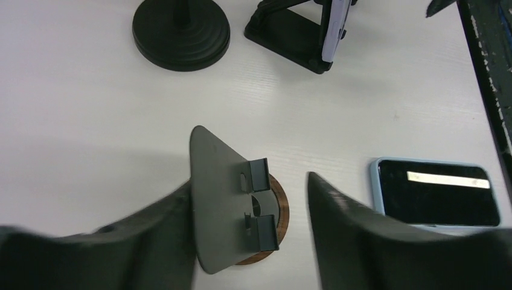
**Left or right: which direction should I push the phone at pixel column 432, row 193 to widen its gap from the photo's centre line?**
right

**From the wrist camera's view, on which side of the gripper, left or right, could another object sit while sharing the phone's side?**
right

